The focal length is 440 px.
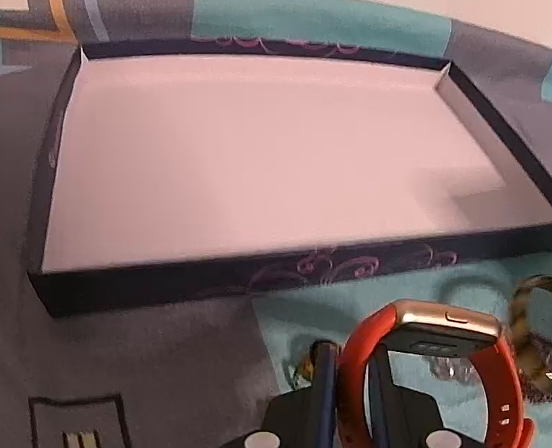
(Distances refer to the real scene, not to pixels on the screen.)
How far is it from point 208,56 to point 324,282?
187 millimetres

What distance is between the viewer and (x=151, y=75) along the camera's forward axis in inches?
11.30

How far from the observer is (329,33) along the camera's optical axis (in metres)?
0.37

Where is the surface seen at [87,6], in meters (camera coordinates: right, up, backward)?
(-0.158, 0.174, -0.299)

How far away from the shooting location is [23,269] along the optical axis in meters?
0.18

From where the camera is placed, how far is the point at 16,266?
0.18m

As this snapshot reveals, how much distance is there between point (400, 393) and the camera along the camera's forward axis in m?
0.09

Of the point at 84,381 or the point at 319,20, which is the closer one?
the point at 84,381

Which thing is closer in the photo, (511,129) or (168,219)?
(168,219)

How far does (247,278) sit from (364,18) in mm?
297

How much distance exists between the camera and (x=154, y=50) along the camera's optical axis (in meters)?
0.28

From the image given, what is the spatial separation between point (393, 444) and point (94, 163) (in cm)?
21.3

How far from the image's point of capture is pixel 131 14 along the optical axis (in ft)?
1.03

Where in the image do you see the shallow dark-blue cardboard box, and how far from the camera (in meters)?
[175,277], 0.169 meters

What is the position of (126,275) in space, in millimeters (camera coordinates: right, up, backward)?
(-57, -19, -160)

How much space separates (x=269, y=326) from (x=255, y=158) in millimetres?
105

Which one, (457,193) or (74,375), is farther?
(457,193)

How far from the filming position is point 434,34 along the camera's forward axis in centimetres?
39.2
